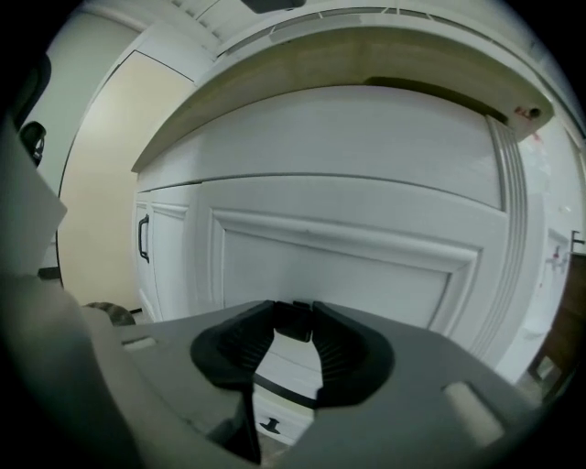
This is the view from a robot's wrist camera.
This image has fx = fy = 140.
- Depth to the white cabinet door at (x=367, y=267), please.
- The camera sees the white cabinet door at (x=367, y=267) at a depth of 0.078 m.
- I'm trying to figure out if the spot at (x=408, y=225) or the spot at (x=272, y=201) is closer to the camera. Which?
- Of the spot at (x=408, y=225) and the spot at (x=272, y=201), the camera is closer to the spot at (x=408, y=225).
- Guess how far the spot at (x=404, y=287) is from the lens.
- The range from the camera to the spot at (x=404, y=287) is 0.069 m.
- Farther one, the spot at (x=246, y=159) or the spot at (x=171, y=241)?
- Between the spot at (x=246, y=159) and the spot at (x=171, y=241), the object deeper in the scene is the spot at (x=171, y=241).
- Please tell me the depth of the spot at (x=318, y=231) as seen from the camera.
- The spot at (x=318, y=231) is at a depth of 0.086 m.
